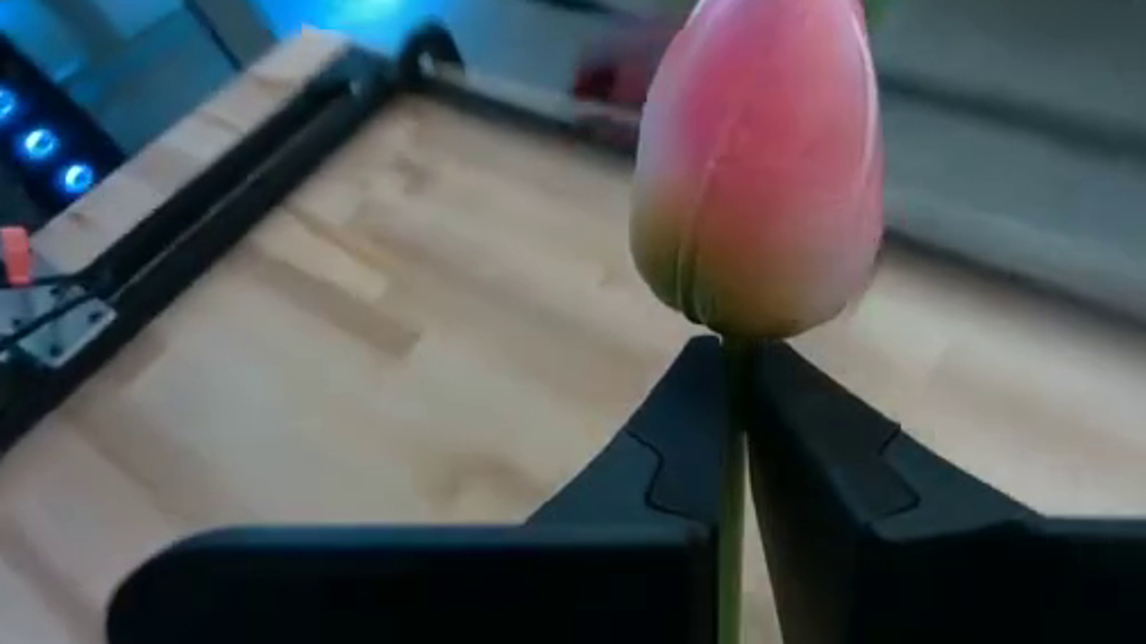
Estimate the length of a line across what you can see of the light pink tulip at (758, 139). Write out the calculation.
Physical size: about 3.2 cm
Edges: (638, 139), (881, 139)
Size in the image = 881 - 638 = 243 px
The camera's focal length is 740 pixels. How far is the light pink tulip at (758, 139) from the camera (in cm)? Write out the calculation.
Distance = focal length * physical size / size in the image = 740 * 3.2 / 243 = 9.7 cm
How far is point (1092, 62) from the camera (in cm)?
173.8
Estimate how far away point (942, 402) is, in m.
0.40
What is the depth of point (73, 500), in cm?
44.8
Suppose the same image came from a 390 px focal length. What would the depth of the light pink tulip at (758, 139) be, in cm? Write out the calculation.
Distance = focal length * physical size / size in the image = 390 * 3.2 / 243 = 5.1 cm
